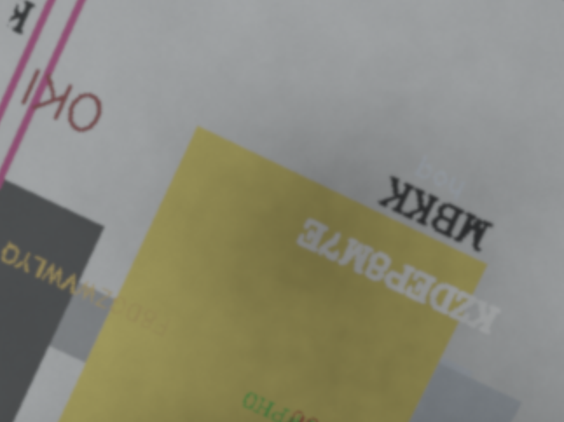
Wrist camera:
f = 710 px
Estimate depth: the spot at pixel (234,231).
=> Around 17 centimeters.
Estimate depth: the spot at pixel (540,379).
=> Around 17 centimeters.
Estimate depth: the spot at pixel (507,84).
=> Around 17 centimeters.
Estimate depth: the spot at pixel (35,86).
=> Around 16 centimeters.
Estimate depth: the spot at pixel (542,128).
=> Around 17 centimeters.
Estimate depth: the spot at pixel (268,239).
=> Around 17 centimeters.
